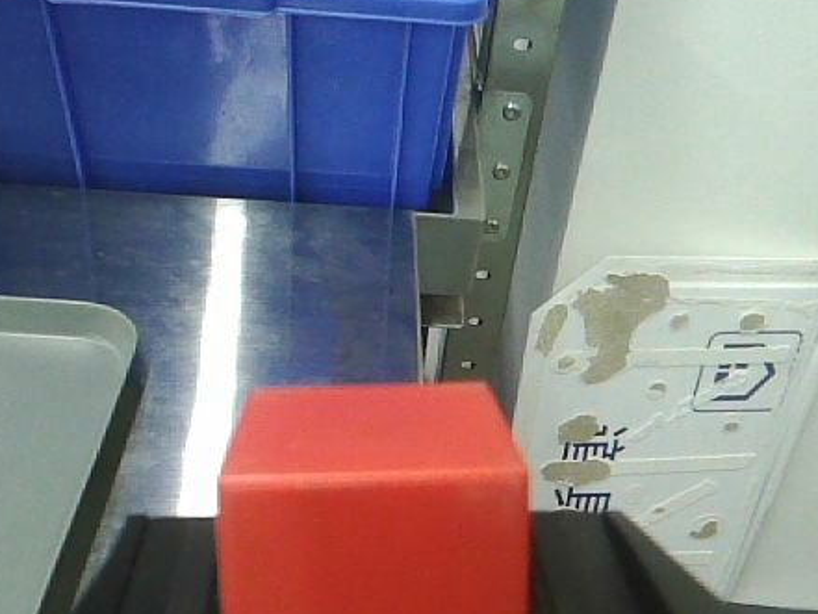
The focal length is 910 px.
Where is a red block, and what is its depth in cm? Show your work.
Location: (375, 525)
Edges: (219, 572), (528, 563)
Size in the image = √((528 - 219)² + (572 - 563)²) = 309 px
Real size ≈ 3.3 cm
Depth = focal length × real size / size in the image = 910 × 3.3 / 309 = 9.7 cm
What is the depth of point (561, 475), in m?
0.978
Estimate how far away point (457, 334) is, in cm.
81.2
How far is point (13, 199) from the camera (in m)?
0.559
